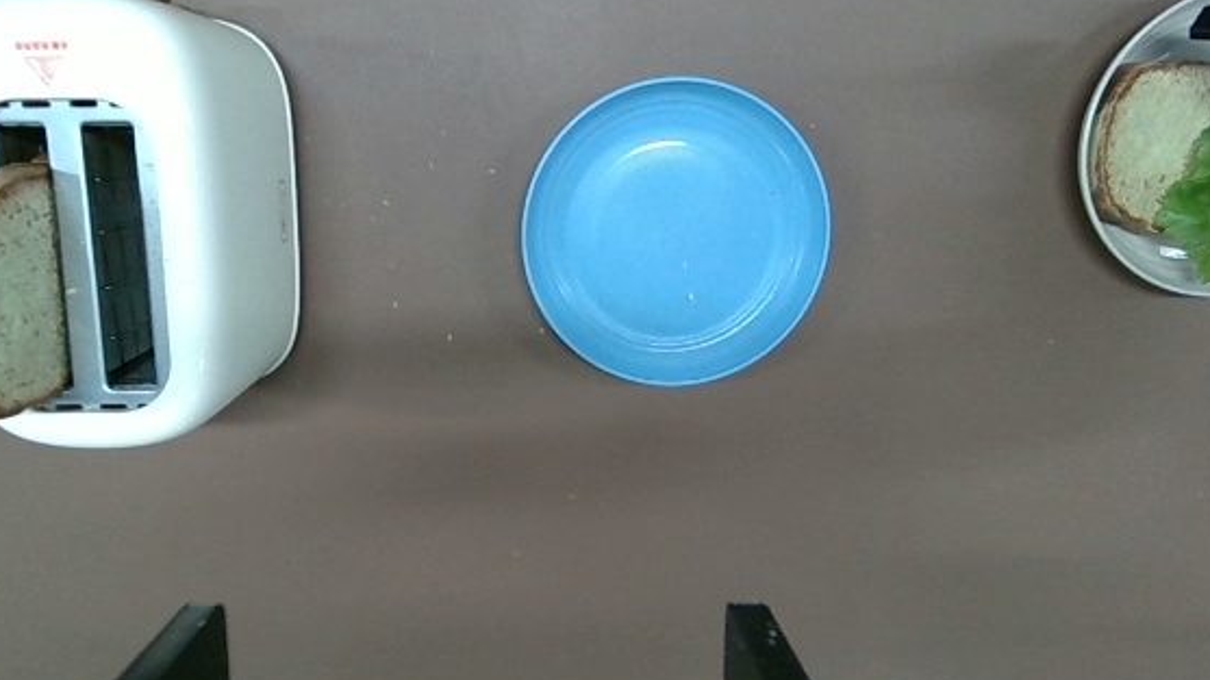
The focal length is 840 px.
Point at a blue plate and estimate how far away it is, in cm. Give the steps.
Position in the image: (678, 205)
Edge pixels: (522, 231), (828, 231)
Span in the image = 828 − 522 = 306 px
Physical span ≈ 19.7 cm
Distance from the camera = focal length × physical span ÷ span in the image = 840 × 19.7 ÷ 306 = 54.1 cm
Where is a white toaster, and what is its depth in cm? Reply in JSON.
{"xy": [150, 103], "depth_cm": 38.6}
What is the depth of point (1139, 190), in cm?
53.7
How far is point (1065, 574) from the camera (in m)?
0.61
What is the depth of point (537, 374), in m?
0.58
